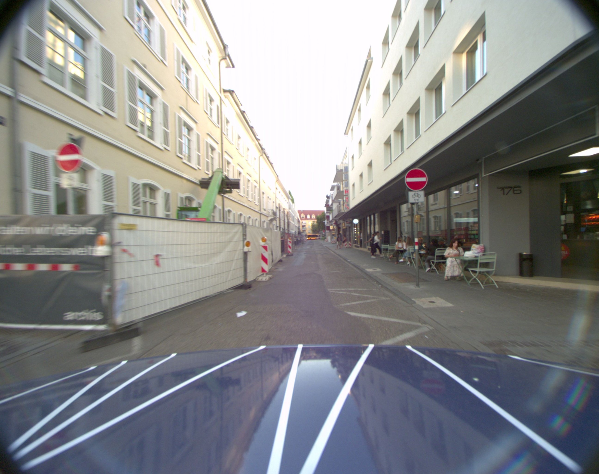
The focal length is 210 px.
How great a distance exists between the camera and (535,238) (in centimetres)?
554

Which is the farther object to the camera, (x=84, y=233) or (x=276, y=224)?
(x=276, y=224)

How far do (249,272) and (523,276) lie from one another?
7478mm

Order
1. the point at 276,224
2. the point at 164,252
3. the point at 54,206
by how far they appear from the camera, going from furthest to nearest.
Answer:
the point at 276,224 → the point at 54,206 → the point at 164,252

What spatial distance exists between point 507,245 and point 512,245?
5.2 inches

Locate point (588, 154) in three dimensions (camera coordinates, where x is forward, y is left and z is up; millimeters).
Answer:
(4042, -5528, 1624)

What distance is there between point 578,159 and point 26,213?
13082mm

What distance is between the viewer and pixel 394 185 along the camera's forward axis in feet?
27.5

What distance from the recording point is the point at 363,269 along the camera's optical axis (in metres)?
10.1

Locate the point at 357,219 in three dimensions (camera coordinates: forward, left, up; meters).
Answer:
(22.07, -6.00, 2.09)

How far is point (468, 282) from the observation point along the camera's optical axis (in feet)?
21.1

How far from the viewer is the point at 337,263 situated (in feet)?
43.0

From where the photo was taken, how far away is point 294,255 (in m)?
18.7

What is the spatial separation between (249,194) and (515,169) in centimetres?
2140

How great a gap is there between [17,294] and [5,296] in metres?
0.21

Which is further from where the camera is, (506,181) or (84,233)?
(506,181)

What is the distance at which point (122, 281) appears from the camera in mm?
3377

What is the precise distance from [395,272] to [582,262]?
221 inches

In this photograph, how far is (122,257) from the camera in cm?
339

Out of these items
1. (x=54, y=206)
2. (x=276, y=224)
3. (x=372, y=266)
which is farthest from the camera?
(x=276, y=224)

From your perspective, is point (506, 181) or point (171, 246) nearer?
point (171, 246)

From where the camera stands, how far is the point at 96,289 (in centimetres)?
316

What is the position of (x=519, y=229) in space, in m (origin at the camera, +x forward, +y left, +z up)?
(5.57, -5.79, 0.27)
